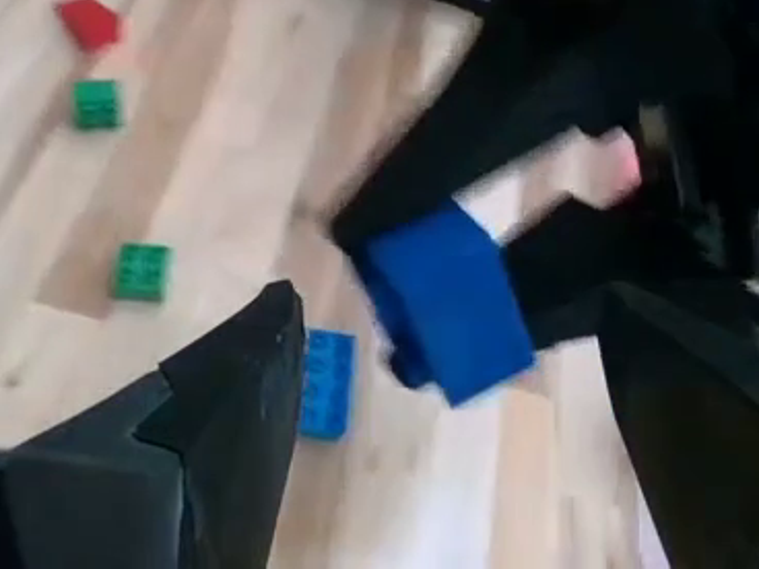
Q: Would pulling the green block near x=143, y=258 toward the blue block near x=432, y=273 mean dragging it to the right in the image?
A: Yes.
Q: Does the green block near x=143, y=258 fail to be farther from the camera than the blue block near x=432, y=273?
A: No.
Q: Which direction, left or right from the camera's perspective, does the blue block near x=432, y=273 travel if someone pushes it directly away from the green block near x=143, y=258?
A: Right.
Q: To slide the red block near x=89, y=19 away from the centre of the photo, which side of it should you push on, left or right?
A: Right.
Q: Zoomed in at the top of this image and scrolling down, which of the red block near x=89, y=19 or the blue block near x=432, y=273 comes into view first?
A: The red block.
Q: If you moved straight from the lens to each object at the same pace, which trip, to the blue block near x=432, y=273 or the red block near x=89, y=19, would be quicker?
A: The blue block.
